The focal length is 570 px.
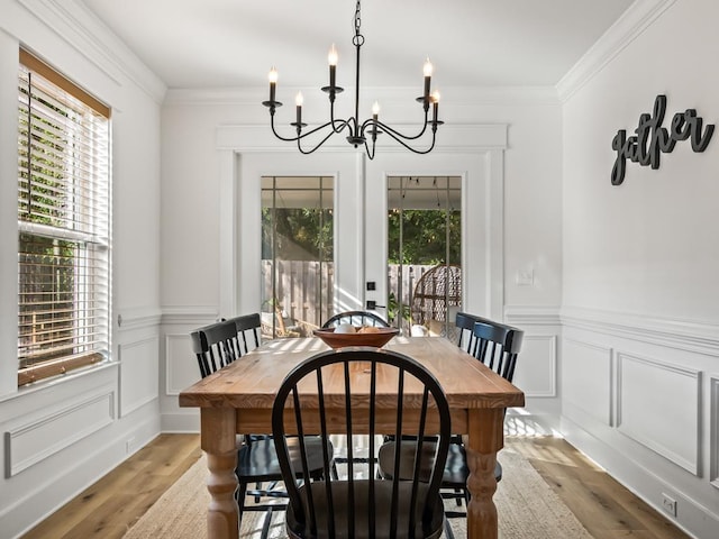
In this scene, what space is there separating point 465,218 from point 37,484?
3098 mm

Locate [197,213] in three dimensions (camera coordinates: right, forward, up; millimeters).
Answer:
(-1189, 4141, 407)

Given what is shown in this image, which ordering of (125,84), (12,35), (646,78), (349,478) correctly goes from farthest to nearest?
(125,84) → (646,78) → (12,35) → (349,478)

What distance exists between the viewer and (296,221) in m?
4.22

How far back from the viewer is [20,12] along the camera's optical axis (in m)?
2.47

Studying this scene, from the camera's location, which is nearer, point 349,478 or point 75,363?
point 349,478

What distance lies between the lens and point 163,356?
4.08 m

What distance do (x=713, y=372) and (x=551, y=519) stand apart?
3.14 feet

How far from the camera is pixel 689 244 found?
249 centimetres

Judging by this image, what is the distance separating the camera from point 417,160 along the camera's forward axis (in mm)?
4199

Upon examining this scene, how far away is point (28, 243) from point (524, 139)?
3242mm

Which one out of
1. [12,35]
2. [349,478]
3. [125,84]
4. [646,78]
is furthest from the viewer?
[125,84]

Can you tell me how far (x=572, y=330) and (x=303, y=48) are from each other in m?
2.55

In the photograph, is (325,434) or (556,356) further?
(556,356)

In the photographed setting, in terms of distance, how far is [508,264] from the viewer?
4133 millimetres

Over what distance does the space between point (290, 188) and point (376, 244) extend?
775 mm

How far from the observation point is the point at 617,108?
3.22 meters

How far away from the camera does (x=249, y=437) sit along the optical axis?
2.32 m

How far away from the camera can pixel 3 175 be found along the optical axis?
7.69ft

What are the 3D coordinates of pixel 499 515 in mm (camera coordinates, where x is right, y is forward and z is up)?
(646, 2611, -1139)

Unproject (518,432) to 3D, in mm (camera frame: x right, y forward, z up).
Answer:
(1140, 4055, -1172)

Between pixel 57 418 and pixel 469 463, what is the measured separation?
6.75ft

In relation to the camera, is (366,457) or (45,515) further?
(366,457)
